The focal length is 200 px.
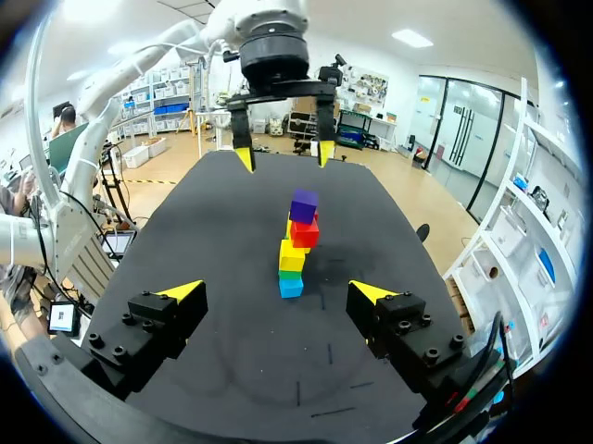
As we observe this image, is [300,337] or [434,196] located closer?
[300,337]

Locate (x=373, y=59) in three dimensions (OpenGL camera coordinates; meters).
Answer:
(2.037, 3.518, -3.013)

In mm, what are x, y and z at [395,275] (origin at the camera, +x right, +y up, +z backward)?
(222, -120, -331)

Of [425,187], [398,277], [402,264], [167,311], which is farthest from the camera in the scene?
[425,187]

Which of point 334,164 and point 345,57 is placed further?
point 345,57

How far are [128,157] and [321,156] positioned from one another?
312.8 cm

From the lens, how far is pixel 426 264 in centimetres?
35.7

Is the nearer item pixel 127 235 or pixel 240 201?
pixel 240 201

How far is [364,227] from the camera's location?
17.56 inches

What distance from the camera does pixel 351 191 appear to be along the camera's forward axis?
587 mm

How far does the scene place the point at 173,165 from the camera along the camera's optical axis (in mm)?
2365

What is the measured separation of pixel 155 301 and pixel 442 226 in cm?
268.6

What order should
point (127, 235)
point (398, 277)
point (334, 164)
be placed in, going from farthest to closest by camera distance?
1. point (127, 235)
2. point (334, 164)
3. point (398, 277)

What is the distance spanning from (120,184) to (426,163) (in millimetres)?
5606

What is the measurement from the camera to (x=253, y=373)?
0.607 feet

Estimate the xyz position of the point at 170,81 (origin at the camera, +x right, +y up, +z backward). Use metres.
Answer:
(-2.474, 2.913, -2.991)

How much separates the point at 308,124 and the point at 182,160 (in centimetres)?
218.1

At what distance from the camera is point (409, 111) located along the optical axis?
3662 millimetres

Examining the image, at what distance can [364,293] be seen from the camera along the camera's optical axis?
0.08 meters

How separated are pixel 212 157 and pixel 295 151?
2.50m

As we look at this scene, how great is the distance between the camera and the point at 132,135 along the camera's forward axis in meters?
2.60

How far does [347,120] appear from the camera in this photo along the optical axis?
3838 mm

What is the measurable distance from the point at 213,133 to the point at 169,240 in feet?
12.50
